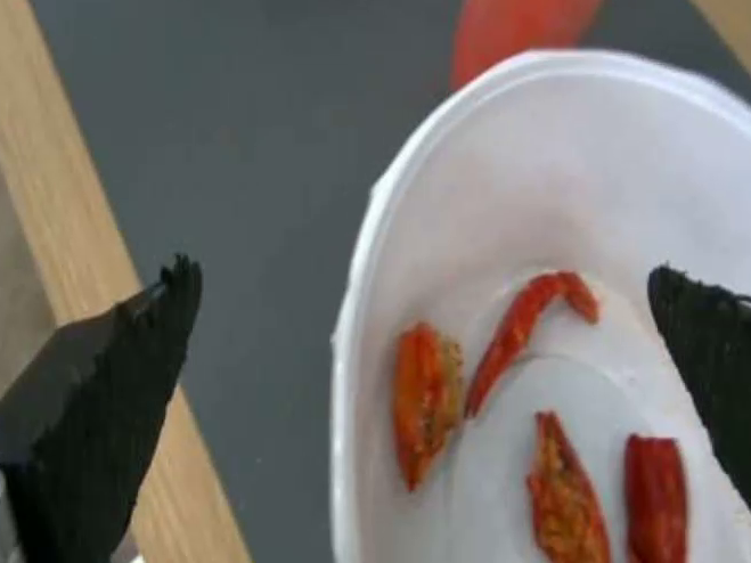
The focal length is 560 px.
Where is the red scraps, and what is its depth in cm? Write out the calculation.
Position in the image: (544, 419)
Edges: (531, 505), (591, 487)
Apparent size = √((591 − 531)² + (505 − 487)²) = 63 px
Actual size ≈ 2.7 cm
Distance from the camera = focal length × actual size ÷ apparent size = 560 × 2.7 ÷ 63 = 24.0 cm
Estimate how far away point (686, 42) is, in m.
0.390
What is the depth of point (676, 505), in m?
0.243
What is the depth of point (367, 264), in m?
0.180
